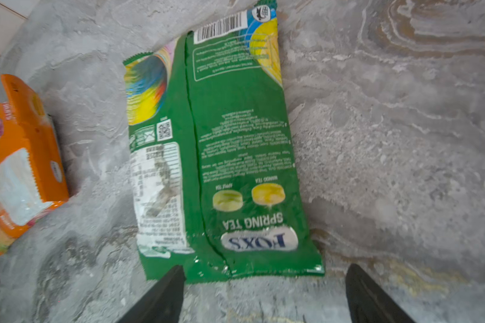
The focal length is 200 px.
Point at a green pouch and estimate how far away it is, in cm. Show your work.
Location: (221, 221)
Opposite edges: (190, 31), (234, 277)
Span in the image = sqrt((234 - 190)^2 + (277 - 31)^2) = 250 px
True span: about 15.2 cm
Distance = focal length * true span / span in the image = 200 * 15.2 / 250 = 12.2 cm
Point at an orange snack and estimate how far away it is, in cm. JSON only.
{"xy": [28, 179], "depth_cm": 18.9}
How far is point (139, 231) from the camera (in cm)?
14.4
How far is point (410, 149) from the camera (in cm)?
10.8
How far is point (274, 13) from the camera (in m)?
0.126
